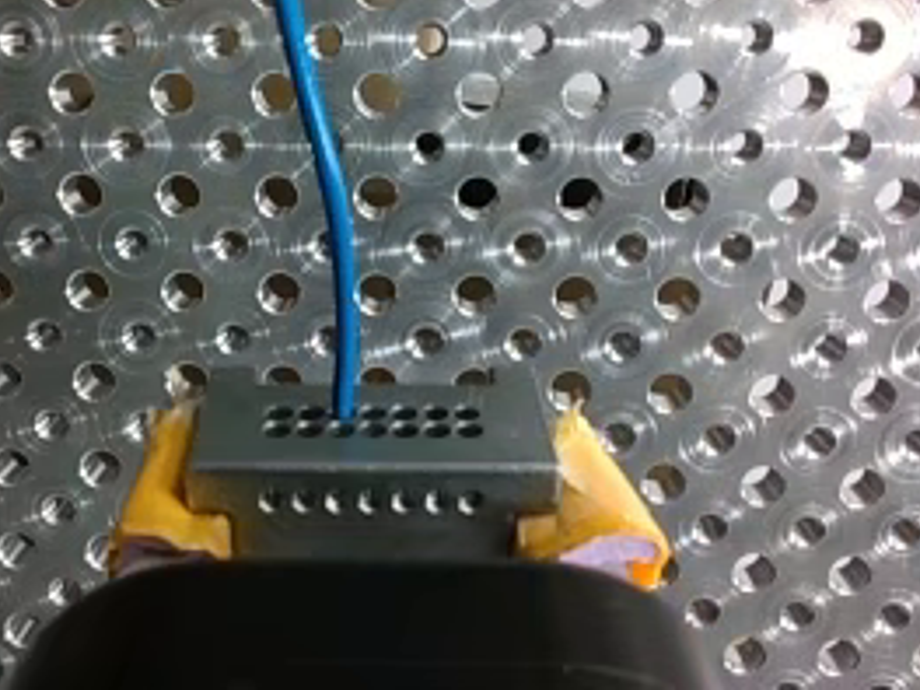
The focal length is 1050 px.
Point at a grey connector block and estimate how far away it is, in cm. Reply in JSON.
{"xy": [411, 481], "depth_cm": 12.4}
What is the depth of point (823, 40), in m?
0.196
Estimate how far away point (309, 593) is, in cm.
8.6
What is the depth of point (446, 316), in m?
0.215
